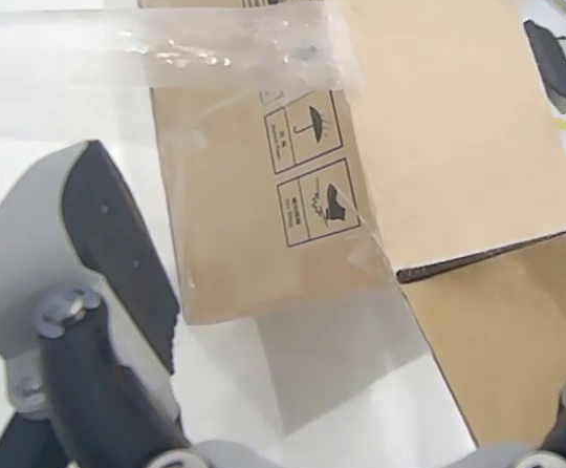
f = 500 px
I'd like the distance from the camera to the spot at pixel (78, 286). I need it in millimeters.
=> 83 mm
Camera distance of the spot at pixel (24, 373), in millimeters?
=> 88 mm
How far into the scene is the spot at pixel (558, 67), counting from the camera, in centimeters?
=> 26.3 cm
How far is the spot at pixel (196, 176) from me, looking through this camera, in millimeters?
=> 312 mm
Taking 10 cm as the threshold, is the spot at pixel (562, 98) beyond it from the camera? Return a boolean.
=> true
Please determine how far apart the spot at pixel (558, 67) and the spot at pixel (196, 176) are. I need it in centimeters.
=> 22.5 cm
